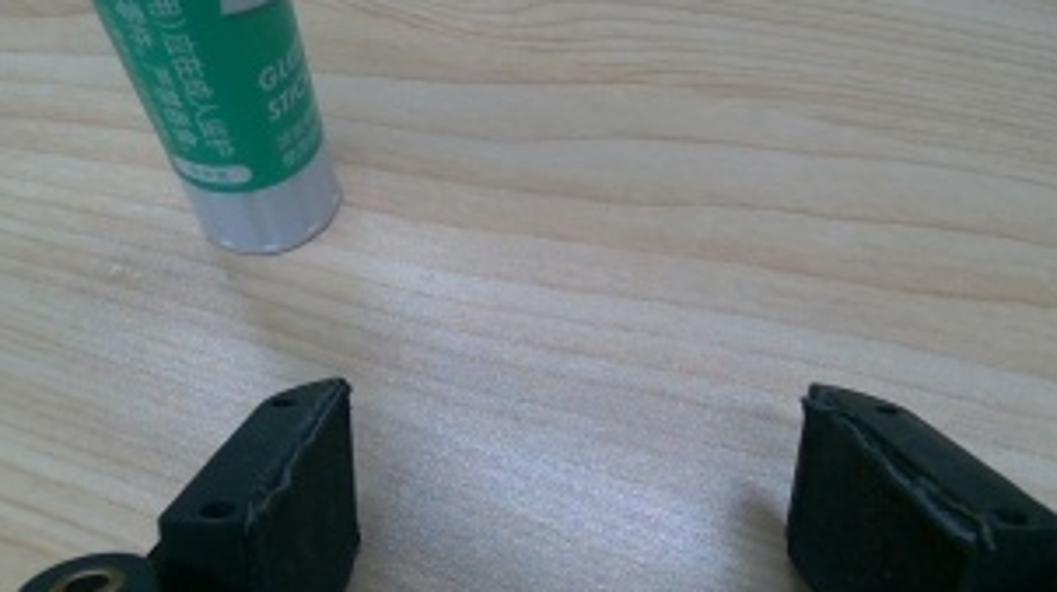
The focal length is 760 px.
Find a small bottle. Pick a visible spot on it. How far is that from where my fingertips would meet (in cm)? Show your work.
Where the fingertips would meet: pixel (573, 457), depth ≈ 11.2 cm
Small bottle: pixel (208, 47), depth ≈ 9.7 cm
Forward = object depth − fingertip depth = 9.7 − 11.2 = -1.5 cm
Right of the fingertips ≈ -4.8 cm
Down from the fingertips ≈ -5.3 cm
Distance = √(forward² + right² + down²) = √((-1.5)² + (-4.8)² + (-5.3)²) = 7.3 cm
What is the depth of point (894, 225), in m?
0.135
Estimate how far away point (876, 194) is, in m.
0.138
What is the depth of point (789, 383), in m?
0.118
